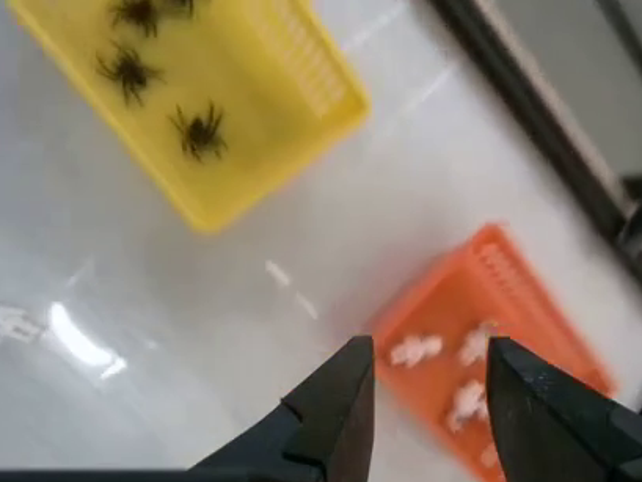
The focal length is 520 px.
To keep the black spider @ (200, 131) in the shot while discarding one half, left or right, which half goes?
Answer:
right
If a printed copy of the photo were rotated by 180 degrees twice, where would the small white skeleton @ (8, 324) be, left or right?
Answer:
left
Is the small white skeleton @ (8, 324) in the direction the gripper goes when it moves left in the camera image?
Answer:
yes
